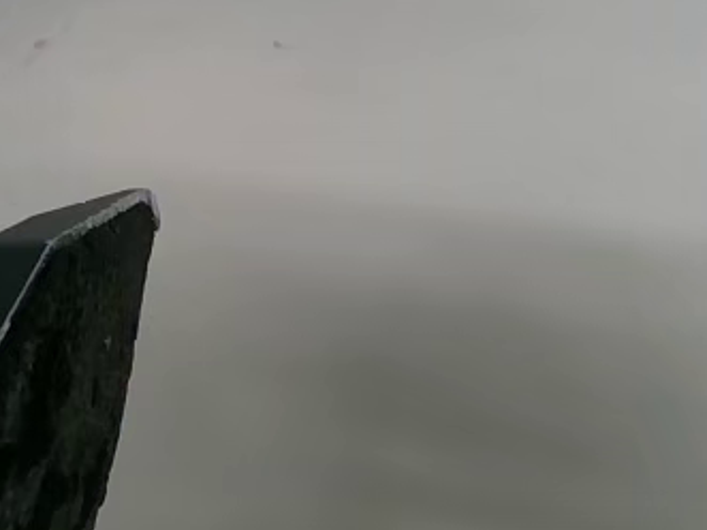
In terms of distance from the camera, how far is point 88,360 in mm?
81

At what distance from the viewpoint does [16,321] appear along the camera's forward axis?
0.066 meters

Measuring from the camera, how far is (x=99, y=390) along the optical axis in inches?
3.31

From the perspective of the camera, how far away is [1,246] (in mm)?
72

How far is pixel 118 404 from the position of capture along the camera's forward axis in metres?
0.092

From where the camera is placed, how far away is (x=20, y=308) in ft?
0.218
